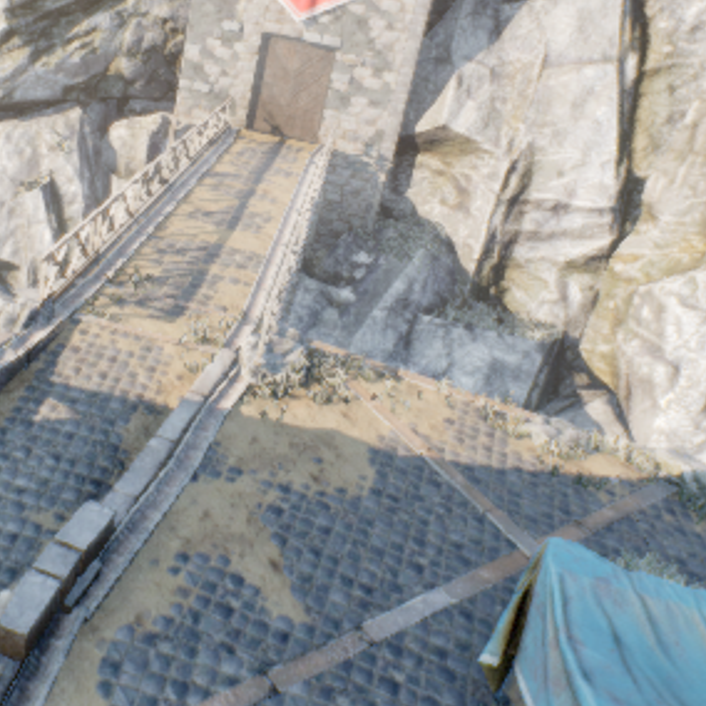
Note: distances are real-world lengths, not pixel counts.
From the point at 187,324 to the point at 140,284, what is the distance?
1.83 metres

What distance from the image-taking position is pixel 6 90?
97.1 ft

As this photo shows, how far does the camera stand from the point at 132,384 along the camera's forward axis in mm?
13919

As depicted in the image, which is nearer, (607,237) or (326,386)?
(326,386)

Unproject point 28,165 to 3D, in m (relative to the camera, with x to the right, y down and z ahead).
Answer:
(-13.43, -7.71, 30.60)

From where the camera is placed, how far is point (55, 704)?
27.7 ft

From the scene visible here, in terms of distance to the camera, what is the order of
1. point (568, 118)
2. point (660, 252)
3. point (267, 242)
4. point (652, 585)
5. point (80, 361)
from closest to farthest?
point (652, 585) < point (80, 361) < point (267, 242) < point (660, 252) < point (568, 118)

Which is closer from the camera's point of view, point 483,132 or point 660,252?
point 660,252

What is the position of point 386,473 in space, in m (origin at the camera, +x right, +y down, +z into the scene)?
(0.43, 1.75, 13.32)

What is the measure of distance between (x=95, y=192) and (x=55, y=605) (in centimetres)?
2507

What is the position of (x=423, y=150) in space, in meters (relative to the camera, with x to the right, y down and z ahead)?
(2.75, -8.19, 31.46)

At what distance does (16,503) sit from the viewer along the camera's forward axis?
11.5 m

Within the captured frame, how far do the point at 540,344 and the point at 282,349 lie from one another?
14.7m

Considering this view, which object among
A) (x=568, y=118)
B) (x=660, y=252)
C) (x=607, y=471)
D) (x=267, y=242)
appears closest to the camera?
(x=607, y=471)

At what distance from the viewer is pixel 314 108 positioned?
1204 inches

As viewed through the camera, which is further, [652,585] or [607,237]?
[607,237]

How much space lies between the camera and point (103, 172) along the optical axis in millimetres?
31421

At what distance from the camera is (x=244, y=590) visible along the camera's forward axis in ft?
34.3

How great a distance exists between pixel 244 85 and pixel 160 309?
1720cm

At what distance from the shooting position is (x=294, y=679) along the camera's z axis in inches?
376

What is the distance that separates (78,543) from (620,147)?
24374 millimetres

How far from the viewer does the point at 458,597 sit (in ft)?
37.3

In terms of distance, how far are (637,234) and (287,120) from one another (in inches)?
525
